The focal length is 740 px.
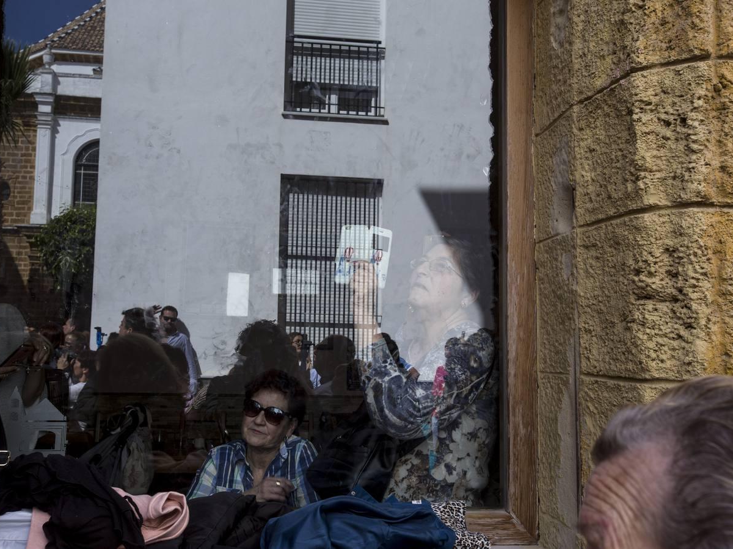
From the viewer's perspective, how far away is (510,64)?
2665 millimetres

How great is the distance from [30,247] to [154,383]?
672mm

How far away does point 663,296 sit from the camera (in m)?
1.83

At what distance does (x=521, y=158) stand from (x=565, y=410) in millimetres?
920

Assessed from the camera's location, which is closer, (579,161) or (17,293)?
(579,161)

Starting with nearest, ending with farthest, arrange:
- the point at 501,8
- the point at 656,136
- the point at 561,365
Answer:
1. the point at 656,136
2. the point at 561,365
3. the point at 501,8

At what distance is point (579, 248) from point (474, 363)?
0.79 metres

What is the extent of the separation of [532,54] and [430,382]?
1.26 meters

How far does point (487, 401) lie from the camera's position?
274 centimetres

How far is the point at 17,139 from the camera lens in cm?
265

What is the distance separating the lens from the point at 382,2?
3.05 metres

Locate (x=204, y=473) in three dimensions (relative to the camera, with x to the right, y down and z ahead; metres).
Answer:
(-0.59, 0.73, 2.69)

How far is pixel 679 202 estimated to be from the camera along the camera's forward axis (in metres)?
1.84

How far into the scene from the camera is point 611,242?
1995mm

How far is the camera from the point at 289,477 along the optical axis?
107 inches

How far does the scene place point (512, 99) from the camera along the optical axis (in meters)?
2.66

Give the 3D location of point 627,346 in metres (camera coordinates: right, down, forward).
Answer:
(0.66, 0.18, 1.88)

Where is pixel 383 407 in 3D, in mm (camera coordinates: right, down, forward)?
(66, 503, 2793)

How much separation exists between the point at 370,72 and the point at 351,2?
307 mm

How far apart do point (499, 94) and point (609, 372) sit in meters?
1.25

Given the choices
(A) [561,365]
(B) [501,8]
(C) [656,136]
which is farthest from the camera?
(B) [501,8]

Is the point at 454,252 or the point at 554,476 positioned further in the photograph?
the point at 454,252
